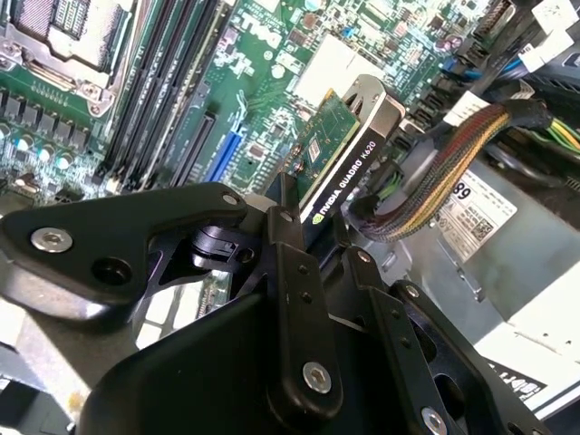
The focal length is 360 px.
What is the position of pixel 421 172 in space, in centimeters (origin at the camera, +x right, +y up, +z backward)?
(9.6, 3.2, -25.7)

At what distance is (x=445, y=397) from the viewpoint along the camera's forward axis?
96 millimetres

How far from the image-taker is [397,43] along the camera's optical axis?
0.227m

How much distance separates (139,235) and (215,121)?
0.179m

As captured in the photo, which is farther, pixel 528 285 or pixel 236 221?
pixel 528 285

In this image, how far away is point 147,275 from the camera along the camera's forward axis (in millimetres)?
70

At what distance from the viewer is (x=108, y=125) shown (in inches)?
9.52

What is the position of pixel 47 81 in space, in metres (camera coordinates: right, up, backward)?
(-0.153, 0.086, -0.225)

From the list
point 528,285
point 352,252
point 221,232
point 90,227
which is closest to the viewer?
point 90,227

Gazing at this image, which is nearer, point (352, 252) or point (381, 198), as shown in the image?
point (352, 252)

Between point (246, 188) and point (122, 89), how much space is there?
10.6cm

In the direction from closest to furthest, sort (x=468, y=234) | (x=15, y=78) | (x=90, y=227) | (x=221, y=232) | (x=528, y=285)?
1. (x=90, y=227)
2. (x=221, y=232)
3. (x=528, y=285)
4. (x=468, y=234)
5. (x=15, y=78)

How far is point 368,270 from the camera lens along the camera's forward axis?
11.8cm

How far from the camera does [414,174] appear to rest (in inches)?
10.27

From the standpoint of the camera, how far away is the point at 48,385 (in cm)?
6.1

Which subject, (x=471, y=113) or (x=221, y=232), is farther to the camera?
(x=471, y=113)

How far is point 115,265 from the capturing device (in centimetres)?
6.9

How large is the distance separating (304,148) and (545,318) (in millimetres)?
128

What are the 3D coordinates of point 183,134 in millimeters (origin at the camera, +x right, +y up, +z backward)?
(-73, 57, -248)

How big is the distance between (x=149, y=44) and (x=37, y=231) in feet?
0.626

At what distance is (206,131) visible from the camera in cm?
24.4

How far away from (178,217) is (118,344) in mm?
34

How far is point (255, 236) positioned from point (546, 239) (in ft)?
0.432
